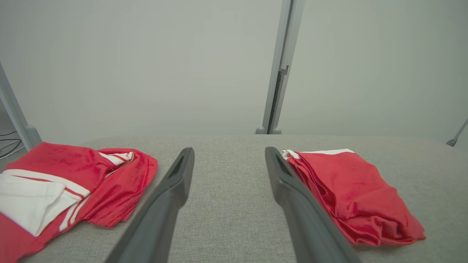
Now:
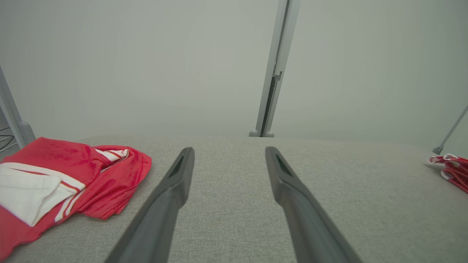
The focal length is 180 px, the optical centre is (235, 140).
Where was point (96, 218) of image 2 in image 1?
[102, 226]
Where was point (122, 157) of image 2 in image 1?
[127, 161]
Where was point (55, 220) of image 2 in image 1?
[60, 229]
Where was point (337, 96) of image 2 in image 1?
[346, 89]
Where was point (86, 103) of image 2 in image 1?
[91, 105]
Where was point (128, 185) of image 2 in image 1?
[134, 189]
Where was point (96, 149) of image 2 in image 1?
[100, 152]
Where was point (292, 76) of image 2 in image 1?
[299, 70]
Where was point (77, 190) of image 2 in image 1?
[82, 197]
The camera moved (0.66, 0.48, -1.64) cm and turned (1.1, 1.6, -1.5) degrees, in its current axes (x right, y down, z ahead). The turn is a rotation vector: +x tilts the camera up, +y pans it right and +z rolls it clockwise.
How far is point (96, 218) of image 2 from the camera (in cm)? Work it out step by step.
Match in image 1: (102, 226)
Lens distortion: too large to triangulate
Depth ≈ 22.5 cm
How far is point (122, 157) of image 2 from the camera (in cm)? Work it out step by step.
Match in image 1: (127, 161)
Lens distortion: small
Without the rotation = (127, 161) rotated by (-1.1, -1.6, 1.5) degrees = (119, 162)
Disparity in y = 162 - 157 = 5 px, too small to triangulate
Depth ≈ 28.8 cm
